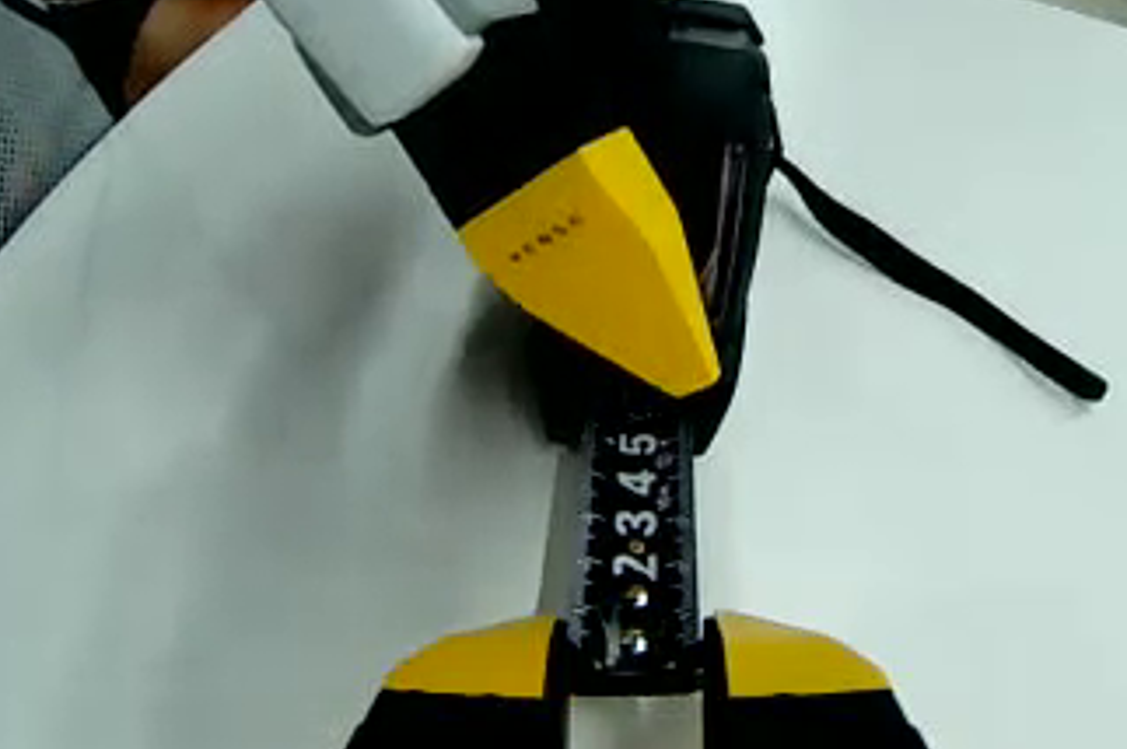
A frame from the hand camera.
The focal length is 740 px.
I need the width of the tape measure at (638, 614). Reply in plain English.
About 20 millimetres.

